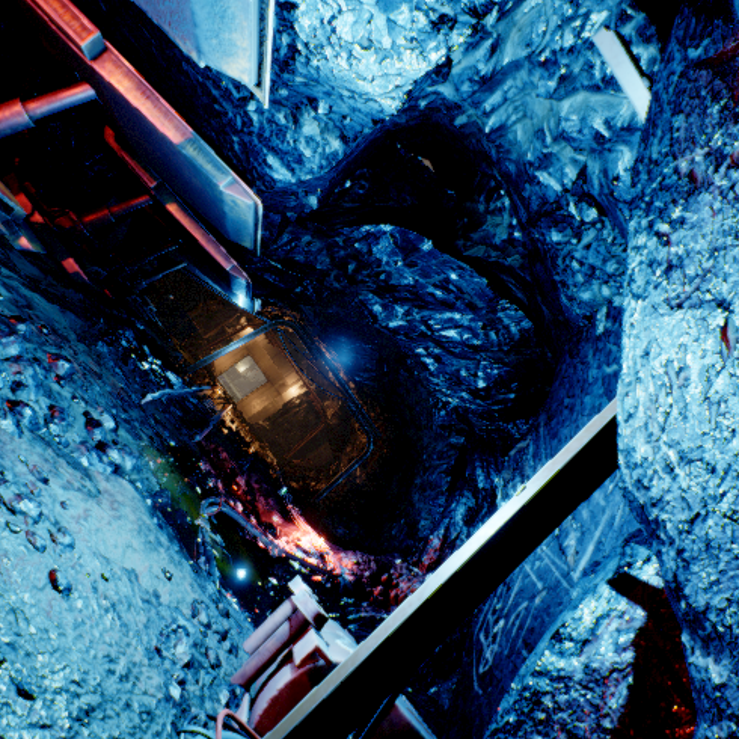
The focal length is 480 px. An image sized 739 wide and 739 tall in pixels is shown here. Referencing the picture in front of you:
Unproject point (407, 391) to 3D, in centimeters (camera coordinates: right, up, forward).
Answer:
(86, -52, 1154)

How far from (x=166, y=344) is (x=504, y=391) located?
1046cm

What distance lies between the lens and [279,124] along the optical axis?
3.73 meters

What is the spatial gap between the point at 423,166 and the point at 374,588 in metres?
6.74

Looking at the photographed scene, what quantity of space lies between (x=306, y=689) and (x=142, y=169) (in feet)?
22.7

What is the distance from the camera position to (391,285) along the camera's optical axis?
21.1 feet

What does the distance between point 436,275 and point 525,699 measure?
4828 millimetres

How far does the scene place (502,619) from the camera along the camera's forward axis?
423 centimetres

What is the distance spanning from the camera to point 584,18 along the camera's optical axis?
8.55 ft

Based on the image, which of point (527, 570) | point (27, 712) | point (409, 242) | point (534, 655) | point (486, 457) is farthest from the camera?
point (486, 457)

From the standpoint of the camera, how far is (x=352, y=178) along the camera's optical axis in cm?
655

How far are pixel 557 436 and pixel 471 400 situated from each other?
240cm

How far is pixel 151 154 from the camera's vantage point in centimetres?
516

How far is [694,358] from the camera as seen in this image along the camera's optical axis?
166cm

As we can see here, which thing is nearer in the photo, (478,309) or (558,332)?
(558,332)

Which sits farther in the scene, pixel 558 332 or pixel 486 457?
pixel 486 457

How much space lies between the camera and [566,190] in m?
3.87

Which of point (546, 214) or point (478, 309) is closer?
point (546, 214)

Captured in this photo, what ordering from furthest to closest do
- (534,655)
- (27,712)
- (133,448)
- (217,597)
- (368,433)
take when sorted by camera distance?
(368,433) → (133,448) → (217,597) → (534,655) → (27,712)

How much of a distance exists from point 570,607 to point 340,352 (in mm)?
10481

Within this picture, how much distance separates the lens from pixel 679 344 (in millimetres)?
1742

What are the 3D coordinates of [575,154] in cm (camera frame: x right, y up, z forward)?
(149, 158, 374)

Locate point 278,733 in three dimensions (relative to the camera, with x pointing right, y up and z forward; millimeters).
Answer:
(-410, -1619, 2089)
